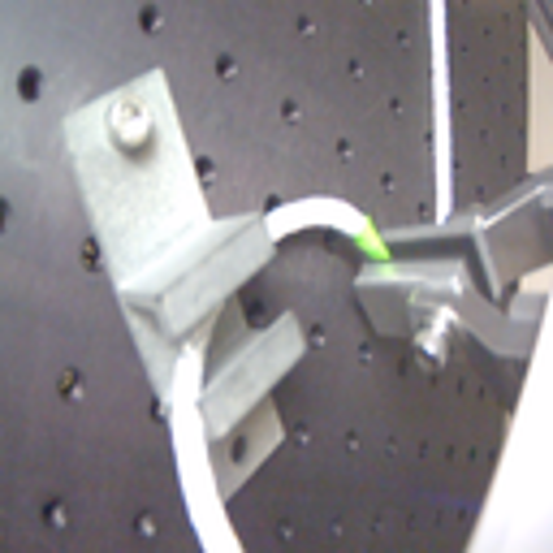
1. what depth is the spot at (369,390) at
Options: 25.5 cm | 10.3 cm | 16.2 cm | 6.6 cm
16.2 cm
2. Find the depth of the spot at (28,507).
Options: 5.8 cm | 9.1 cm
9.1 cm
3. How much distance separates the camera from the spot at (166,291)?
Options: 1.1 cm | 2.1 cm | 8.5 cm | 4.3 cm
8.5 cm
